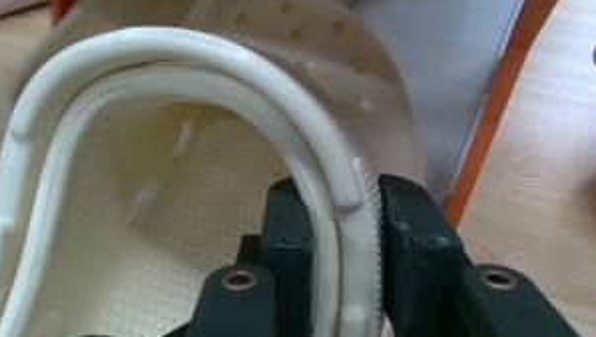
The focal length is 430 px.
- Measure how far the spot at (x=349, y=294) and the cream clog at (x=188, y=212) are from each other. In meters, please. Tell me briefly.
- About 0.103 m apart.
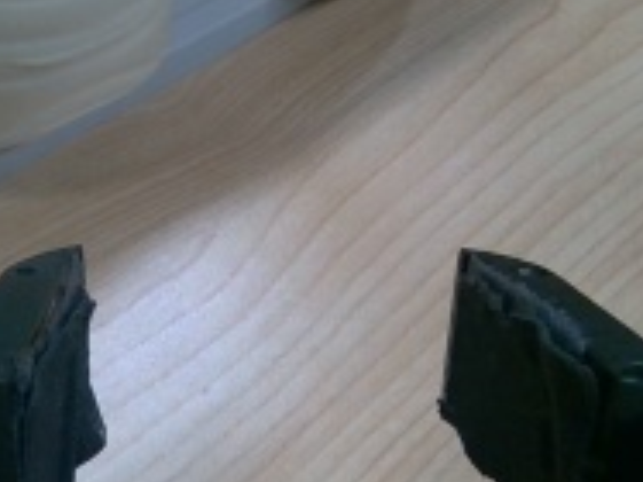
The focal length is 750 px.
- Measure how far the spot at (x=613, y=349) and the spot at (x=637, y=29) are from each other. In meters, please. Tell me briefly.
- About 0.229 m apart.
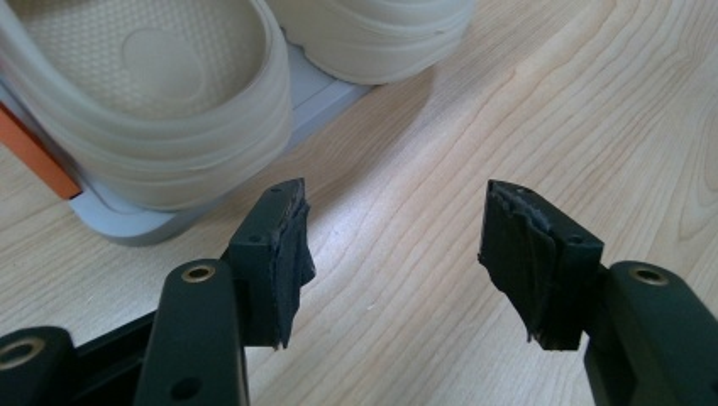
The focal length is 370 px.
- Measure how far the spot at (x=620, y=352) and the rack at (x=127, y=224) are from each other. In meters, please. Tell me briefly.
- About 0.156 m apart.
